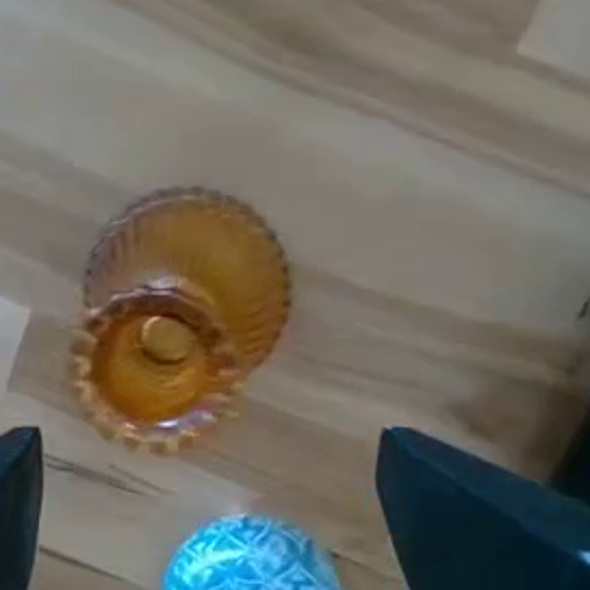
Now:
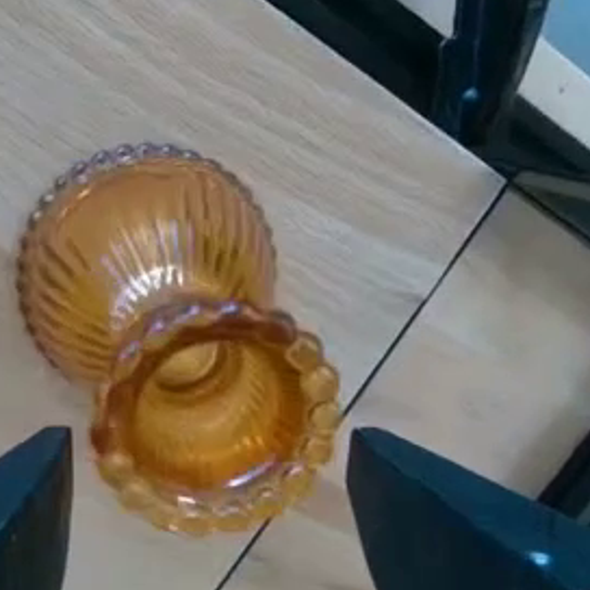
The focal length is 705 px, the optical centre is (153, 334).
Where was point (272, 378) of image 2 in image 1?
moved
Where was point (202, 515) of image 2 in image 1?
moved
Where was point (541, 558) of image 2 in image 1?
on the gripper
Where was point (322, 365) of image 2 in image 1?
moved
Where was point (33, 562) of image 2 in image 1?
on the gripper
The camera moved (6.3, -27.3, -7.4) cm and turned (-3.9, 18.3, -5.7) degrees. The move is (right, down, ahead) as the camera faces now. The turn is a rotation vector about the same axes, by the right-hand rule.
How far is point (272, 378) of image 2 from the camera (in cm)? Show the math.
In image 1: it moved, so can't triangulate
Depth by eye ≈ 11.4 cm
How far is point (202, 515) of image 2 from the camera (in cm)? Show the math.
In image 1: it moved, so can't triangulate
Depth by eye ≈ 10.6 cm
